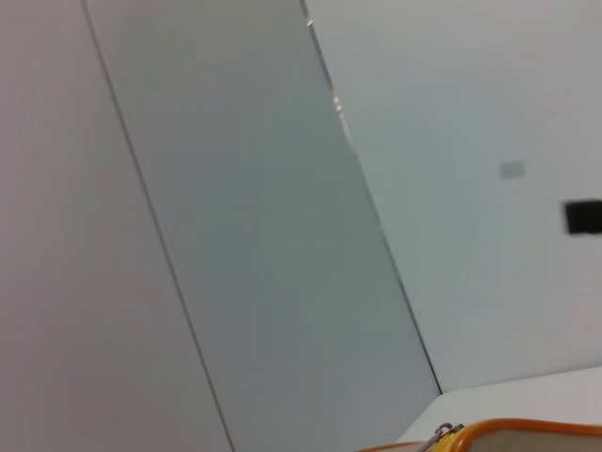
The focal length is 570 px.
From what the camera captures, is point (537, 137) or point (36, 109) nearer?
point (36, 109)

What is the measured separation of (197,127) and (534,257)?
46.5 cm

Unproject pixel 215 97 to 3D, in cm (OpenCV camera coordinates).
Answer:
(-8.8, -14.7, 64.3)

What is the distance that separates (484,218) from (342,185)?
19.7 cm

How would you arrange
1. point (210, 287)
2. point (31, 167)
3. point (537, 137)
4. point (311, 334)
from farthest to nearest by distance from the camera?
point (537, 137) > point (311, 334) > point (210, 287) > point (31, 167)

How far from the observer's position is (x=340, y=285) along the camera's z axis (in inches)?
28.40

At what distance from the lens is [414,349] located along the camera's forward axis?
813 mm

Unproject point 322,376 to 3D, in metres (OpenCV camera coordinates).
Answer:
(0.030, 0.164, 0.638)

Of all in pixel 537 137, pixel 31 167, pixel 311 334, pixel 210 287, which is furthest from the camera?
pixel 537 137

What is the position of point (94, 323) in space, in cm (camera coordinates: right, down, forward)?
(-15.7, 7.4, 45.2)

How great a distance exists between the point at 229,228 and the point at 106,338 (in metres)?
0.186

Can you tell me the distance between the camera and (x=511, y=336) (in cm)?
78.1

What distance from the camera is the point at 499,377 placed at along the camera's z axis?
79.5 cm

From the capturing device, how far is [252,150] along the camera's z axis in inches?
26.27

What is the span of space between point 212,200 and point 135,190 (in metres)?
0.090

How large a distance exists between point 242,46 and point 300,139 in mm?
136

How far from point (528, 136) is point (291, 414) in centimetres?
45.7

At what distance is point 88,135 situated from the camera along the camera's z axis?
502mm

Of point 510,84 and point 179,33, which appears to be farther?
point 510,84

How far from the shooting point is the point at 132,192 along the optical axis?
20.42 inches

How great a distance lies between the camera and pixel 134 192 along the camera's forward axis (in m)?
0.521

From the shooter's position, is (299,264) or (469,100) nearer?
(299,264)

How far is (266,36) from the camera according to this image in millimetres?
755
